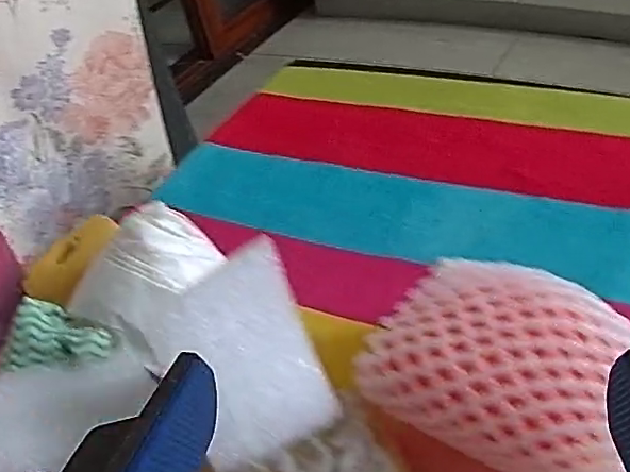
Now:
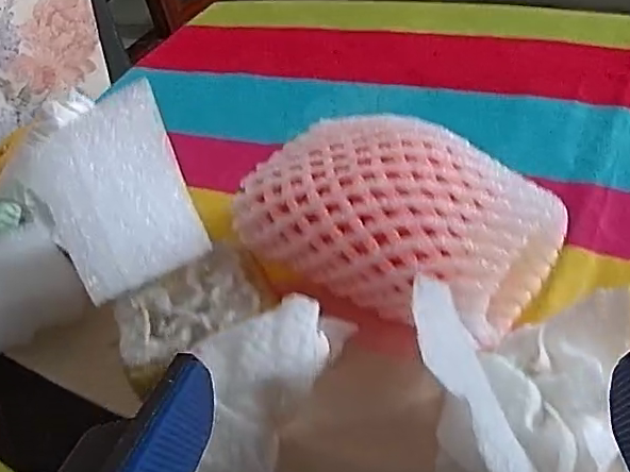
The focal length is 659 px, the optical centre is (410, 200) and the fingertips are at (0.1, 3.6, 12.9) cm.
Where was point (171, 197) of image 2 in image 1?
[297, 363]
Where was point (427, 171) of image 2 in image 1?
[572, 346]
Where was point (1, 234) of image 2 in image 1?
[90, 364]
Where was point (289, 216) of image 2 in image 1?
[428, 388]
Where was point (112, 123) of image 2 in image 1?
[233, 288]
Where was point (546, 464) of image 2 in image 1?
out of view
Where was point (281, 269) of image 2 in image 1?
[410, 428]
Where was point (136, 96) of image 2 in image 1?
[256, 256]
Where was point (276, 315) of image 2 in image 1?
out of view
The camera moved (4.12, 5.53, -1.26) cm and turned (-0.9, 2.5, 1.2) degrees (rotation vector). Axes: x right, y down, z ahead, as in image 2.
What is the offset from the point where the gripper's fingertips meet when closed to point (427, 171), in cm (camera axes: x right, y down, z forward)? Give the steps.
In image 1: (572, 346)
Lens distortion: small
With the camera's turn undone = (572, 346) rotated by (0.9, -2.5, -1.2) degrees = (544, 331)
Shift in y = 331 - 171 = 160 px
Pixels from centre = 331 - 200 = 131 px
Depth = (focal length × move down - pixels from centre × move ahead) / shift = (659 × 5.53 - 131 × (-1.26)) / 160 = (3644.27 - (-165.06)) / 160 = 3809.33 / 160 = 23.8 cm
Right of the camera = (x - centre x) × depth / focal length = (427 - 410) × 23.8 / 659 = 0.6 cm
Down from the camera = (y - centre y) × depth / focal length = (171 - 200) × 23.8 / 659 = -1.0 cm
From the fingertips = (right, down, depth) - fingertips = (0.6, -1.0, 23.8) - (0.1, 3.6, 12.9) = (0.5, -4.6, 10.9) cm
Between the fingers? no
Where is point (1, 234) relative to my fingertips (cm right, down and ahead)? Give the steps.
In image 1: (90, 364)
Lens distortion: too large to triangulate
Depth ≈ 26.8 cm
Right of the camera ≈ -19.4 cm
Down from the camera ≈ 1.6 cm
From the fingertips = (right, down, depth) - fingertips = (-19.4, 1.6, 26.8) - (0.1, 3.6, 12.9) = (-19.5, -2.0, 13.9) cm
Between the fingers? no
